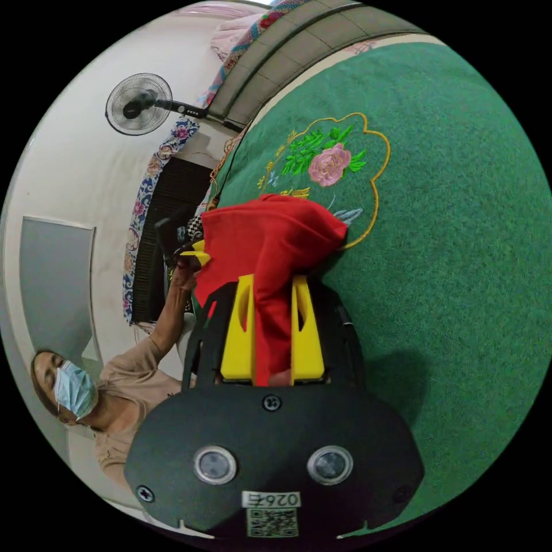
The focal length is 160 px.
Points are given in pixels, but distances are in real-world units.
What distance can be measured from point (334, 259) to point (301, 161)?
178 mm

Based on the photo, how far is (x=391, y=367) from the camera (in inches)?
3.39

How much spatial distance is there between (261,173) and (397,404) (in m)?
0.440

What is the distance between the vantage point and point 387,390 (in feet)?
0.272

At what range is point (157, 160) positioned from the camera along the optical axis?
875 mm

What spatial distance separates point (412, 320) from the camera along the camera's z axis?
0.270 ft

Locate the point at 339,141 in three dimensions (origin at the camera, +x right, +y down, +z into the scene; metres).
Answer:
(0.078, -0.175, 0.150)

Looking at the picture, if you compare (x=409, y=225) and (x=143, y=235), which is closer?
(x=409, y=225)

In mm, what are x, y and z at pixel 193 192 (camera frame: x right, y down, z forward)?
(-711, -734, 1144)

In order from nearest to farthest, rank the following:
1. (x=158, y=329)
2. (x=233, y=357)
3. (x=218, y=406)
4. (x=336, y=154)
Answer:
(x=218, y=406) < (x=233, y=357) < (x=336, y=154) < (x=158, y=329)

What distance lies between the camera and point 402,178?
0.303 ft

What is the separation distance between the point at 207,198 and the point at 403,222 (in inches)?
48.75

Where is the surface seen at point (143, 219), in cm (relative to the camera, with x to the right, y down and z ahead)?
(-108.6, -48.9, 98.6)

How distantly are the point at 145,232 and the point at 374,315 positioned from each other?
1.532m

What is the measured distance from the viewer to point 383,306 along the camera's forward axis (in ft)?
0.335

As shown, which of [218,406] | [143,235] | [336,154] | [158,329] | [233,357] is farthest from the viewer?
[143,235]

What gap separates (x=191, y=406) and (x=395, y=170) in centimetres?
19.7

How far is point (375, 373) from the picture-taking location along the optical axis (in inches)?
3.70

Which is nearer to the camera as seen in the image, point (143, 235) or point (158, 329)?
point (158, 329)

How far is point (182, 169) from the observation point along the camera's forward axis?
1.028m

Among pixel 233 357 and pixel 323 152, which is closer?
pixel 233 357

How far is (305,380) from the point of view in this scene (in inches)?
2.38

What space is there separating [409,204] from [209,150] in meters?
1.681
